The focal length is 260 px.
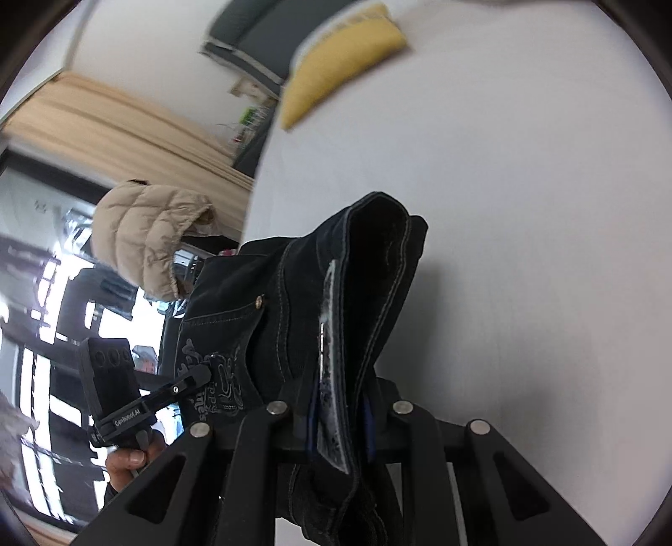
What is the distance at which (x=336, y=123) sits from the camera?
1.417 ft

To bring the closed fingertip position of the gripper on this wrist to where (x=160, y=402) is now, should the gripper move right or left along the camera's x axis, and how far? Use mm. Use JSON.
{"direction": "left", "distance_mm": 153}

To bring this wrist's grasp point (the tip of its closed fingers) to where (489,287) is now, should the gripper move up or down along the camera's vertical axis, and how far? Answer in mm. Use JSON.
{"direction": "up", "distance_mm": 38}

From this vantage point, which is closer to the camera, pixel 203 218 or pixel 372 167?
pixel 372 167

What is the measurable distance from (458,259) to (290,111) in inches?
25.22

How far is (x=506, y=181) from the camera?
0.540ft

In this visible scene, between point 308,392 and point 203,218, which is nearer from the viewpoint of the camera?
point 308,392

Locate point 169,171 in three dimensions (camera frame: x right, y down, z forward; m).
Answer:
(-0.960, -0.678, 1.157)

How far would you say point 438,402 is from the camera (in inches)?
6.08

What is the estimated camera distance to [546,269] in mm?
128

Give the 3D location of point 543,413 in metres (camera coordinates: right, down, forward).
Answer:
(0.120, 0.072, 0.102)

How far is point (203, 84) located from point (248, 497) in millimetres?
2038

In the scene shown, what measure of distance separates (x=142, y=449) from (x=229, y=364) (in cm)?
15.0

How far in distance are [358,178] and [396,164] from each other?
0.193 ft

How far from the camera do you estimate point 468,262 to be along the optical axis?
0.570 feet

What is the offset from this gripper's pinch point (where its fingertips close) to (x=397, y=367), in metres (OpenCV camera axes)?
(0.045, 0.023, 0.058)

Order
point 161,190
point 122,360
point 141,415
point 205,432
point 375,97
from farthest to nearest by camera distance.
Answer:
1. point 161,190
2. point 375,97
3. point 122,360
4. point 141,415
5. point 205,432

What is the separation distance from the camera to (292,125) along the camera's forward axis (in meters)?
0.622

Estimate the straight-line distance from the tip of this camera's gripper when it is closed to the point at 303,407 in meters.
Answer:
0.053

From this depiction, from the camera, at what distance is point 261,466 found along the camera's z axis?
0.165 ft

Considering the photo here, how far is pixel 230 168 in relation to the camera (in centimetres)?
154.8

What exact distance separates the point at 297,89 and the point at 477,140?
0.556 meters

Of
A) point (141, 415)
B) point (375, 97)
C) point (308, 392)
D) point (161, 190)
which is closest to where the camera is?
point (308, 392)

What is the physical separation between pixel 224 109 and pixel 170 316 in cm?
144.7

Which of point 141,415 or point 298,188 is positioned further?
point 298,188

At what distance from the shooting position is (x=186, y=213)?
1.036 m

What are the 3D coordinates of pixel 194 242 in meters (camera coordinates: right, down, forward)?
(-0.751, -0.247, 1.210)
